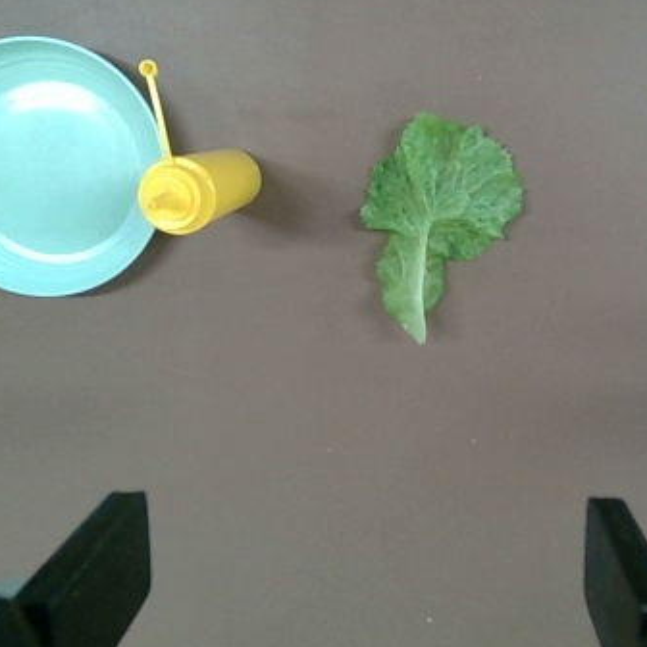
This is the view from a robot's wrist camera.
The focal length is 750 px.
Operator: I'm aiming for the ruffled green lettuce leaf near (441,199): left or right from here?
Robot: Right
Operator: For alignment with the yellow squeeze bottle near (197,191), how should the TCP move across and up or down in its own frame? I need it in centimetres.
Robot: 12.2 cm left, 5.7 cm up
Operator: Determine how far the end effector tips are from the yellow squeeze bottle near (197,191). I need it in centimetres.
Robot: 31.8 cm
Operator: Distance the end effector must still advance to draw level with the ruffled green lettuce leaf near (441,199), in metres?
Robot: 0.418 m
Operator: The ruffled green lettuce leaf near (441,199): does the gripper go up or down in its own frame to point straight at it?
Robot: Up
